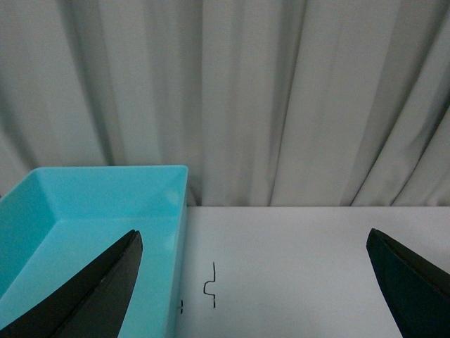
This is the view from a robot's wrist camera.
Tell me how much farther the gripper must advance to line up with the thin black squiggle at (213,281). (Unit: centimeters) Roughly 18.4 cm ahead of the tips.
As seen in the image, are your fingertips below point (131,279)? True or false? False.
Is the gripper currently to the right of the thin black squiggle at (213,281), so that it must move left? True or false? True
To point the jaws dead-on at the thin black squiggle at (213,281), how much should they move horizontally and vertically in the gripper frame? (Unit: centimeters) The gripper should go 2.4 cm to the left and 25.5 cm down.
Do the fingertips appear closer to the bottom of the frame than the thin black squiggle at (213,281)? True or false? False.
